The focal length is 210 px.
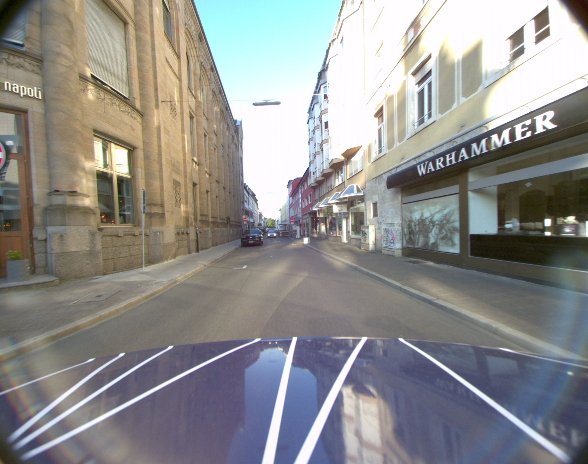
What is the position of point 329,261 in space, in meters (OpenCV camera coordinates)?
(1.77, 1.39, 10.66)

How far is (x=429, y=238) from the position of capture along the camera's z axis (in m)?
7.62

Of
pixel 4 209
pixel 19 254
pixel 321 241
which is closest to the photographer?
pixel 19 254

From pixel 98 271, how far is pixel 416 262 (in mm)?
11886

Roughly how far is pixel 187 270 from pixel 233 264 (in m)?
2.14

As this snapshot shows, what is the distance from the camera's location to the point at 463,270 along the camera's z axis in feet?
20.6

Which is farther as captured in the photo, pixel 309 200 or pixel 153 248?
pixel 309 200

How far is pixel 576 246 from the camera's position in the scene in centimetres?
403

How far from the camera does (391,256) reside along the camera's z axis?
953 centimetres

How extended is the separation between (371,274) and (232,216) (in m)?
26.7

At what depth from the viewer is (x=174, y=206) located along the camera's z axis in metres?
11.8

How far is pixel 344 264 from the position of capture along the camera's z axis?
918 centimetres

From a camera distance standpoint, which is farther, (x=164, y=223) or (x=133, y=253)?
(x=164, y=223)

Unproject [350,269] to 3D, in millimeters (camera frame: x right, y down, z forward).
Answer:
(2233, 1409, 8280)

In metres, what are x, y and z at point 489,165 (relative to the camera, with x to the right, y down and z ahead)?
(5.25, -1.86, 5.56)

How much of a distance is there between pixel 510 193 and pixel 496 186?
6.90m

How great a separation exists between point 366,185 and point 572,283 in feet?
30.7

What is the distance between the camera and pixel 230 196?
100ft

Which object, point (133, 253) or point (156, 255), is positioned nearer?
point (133, 253)

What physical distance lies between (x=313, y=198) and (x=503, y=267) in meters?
23.9

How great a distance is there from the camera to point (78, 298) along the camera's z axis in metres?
5.33

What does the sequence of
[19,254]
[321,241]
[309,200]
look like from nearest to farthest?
[19,254] → [321,241] → [309,200]

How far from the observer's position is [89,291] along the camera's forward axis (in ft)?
19.4
